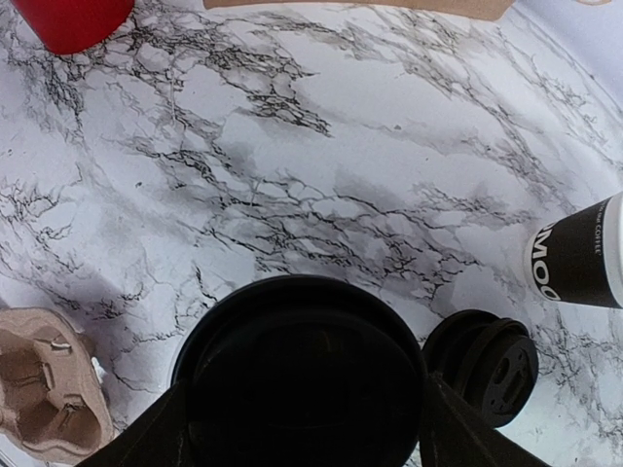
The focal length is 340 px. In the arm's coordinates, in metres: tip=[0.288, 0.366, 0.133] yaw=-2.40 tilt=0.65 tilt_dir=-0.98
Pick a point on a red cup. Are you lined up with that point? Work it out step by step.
Red cup: at (70, 26)
Going straight down, the gripper lands at: (307, 401)
Gap right in the picture ≈ -0.188 m
Gap up in the picture ≈ 0.245 m
Picture right, in the arm's axes = (cos(yaw), sin(yaw)) = (cos(-2.40), sin(-2.40)) = (-0.737, -0.675)
Picture up, in the arm's axes = (-sin(yaw), cos(yaw)) = (0.675, -0.737)
Move = gap right × picture right + gap up × picture up = -0.188 × (-0.737, -0.675) + 0.245 × (0.675, -0.737) = (0.304, -0.054) m
Goal = tip + move = (0.288, 0.366) + (0.304, -0.054) = (0.592, 0.312) m
Length of the move = √(0.304² + (-0.054)²) = 0.309 m
Lined up (within 0.02 m)? 0.309 ≥ 0.02, so no
